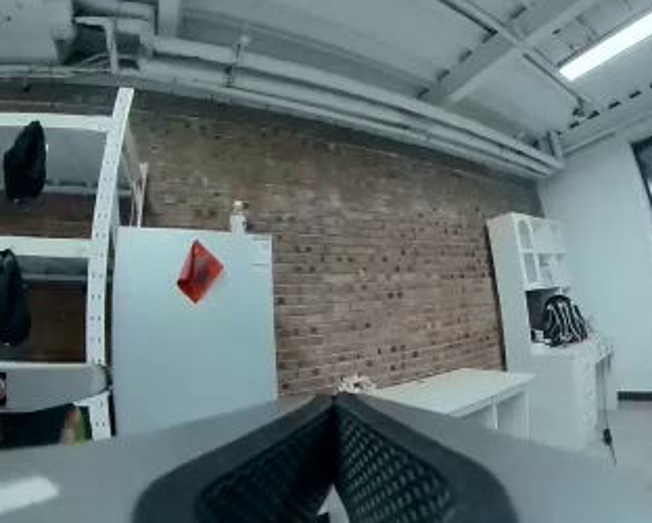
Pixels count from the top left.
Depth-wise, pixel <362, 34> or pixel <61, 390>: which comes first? pixel <61, 390>
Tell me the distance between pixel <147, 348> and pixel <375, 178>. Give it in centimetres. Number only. 179
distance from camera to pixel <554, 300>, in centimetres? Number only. 235
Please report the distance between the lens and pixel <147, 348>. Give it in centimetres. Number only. 87
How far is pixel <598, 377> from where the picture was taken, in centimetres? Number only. 217
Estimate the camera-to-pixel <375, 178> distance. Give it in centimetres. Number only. 218
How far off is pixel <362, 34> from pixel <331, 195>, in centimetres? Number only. 108
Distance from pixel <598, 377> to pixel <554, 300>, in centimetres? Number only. 83
